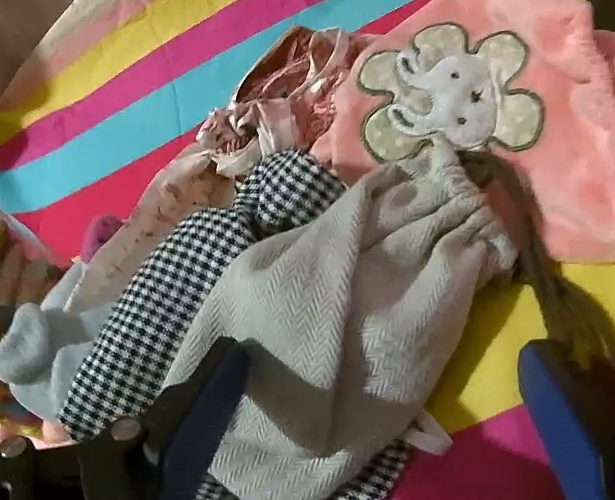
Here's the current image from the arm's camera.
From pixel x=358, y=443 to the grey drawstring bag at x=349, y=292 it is 1.7 inches.
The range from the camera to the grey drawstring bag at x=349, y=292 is 4.2 inches.
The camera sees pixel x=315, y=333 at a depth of 4.1 inches.
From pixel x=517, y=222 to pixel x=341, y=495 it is 4.0 inches.
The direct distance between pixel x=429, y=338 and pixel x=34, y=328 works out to 6.5 inches.
